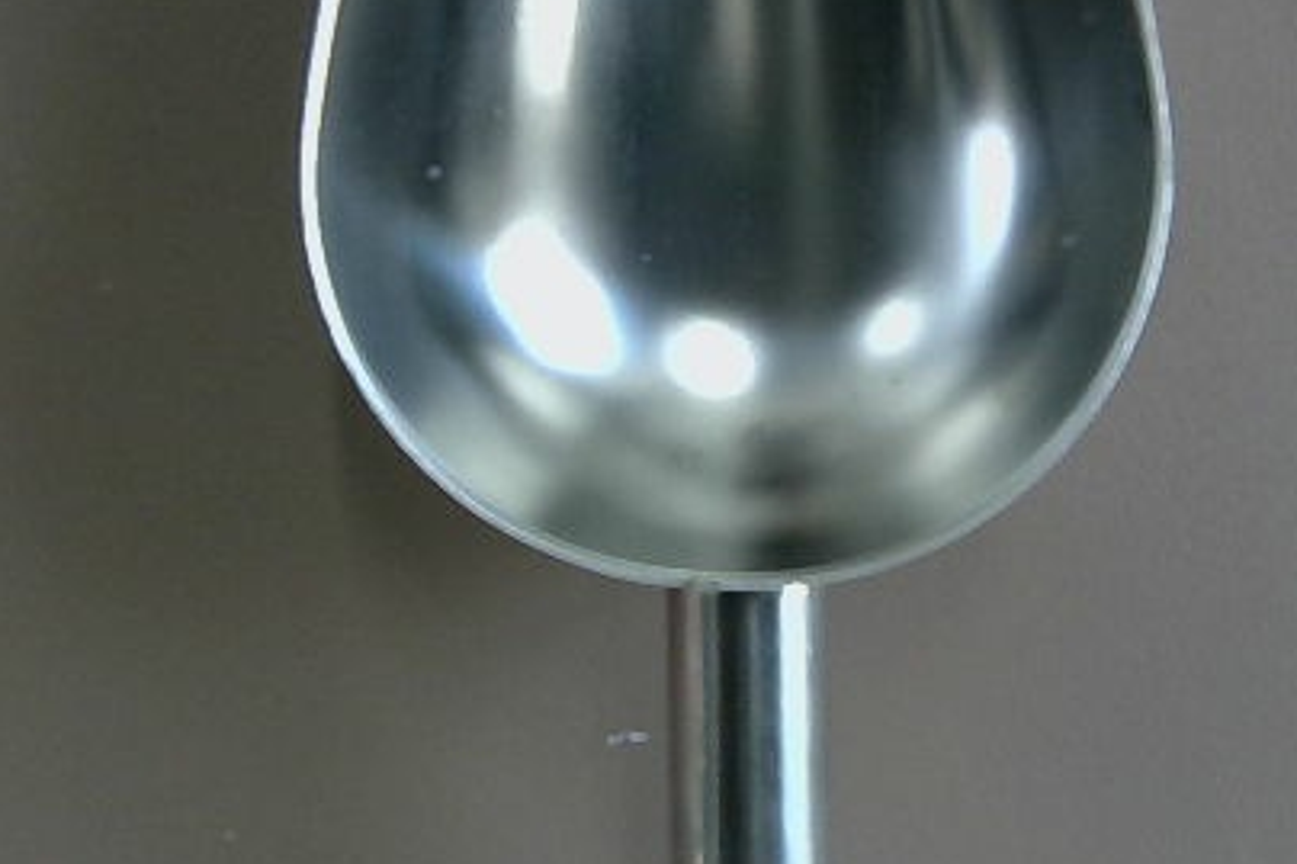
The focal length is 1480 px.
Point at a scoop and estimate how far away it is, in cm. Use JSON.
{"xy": [871, 181], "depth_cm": 19.9}
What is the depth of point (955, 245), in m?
0.197
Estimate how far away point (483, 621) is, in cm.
21.8
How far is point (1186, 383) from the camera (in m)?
0.215
